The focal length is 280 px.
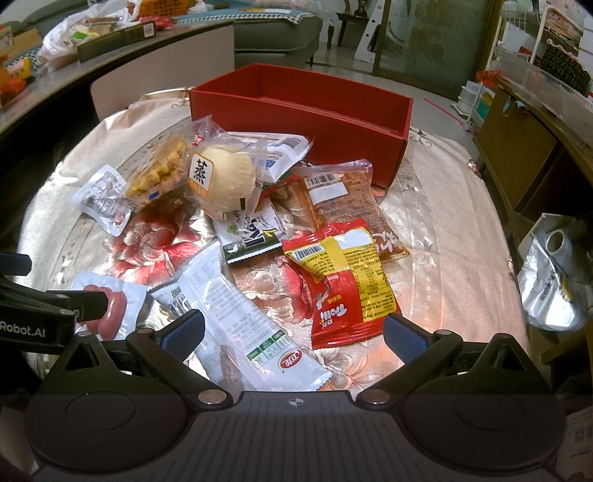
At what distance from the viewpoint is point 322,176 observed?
283mm

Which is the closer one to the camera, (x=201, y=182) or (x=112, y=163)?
(x=201, y=182)

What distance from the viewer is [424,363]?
0.068 m

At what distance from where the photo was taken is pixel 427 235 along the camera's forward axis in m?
0.276

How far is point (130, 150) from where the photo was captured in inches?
13.13

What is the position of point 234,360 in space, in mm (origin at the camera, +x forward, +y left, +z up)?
(174, 42, -73)

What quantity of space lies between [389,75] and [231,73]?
1727 mm

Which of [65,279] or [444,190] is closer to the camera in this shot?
[65,279]

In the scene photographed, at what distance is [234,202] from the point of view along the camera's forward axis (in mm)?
215

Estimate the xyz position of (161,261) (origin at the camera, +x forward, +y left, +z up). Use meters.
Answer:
(0.232, 0.124, -0.008)

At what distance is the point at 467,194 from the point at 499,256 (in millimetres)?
109

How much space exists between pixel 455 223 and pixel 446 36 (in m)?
1.899

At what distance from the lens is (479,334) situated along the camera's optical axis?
20.8cm

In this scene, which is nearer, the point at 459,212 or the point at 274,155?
the point at 274,155

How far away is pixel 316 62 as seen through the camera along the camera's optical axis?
66.43 inches

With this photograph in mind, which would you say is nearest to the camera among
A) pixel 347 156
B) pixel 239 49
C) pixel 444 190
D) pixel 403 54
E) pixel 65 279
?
pixel 65 279

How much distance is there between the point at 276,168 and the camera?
239 mm

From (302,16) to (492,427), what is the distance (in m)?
1.145

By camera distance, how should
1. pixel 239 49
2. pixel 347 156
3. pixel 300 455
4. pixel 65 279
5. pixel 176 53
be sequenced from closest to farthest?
pixel 300 455, pixel 65 279, pixel 347 156, pixel 176 53, pixel 239 49

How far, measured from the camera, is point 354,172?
0.281 m

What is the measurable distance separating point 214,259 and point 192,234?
0.062 meters

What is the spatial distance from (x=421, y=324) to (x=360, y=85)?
1.234 feet

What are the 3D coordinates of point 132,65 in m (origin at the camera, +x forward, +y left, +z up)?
(0.368, 0.315, 0.357)
